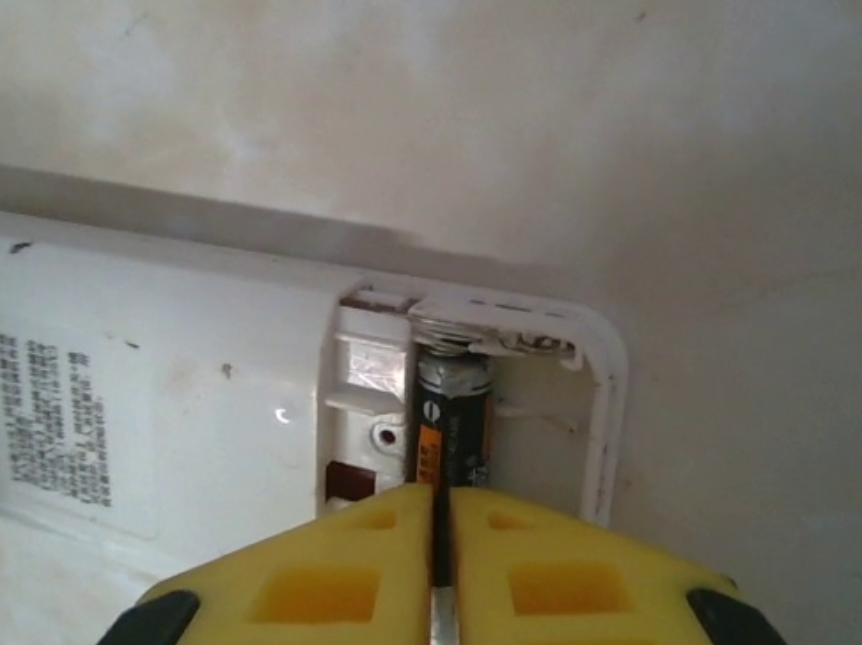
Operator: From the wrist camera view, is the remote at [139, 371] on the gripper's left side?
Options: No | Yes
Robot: Yes
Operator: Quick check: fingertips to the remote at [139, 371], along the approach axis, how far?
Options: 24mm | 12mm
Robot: 12mm
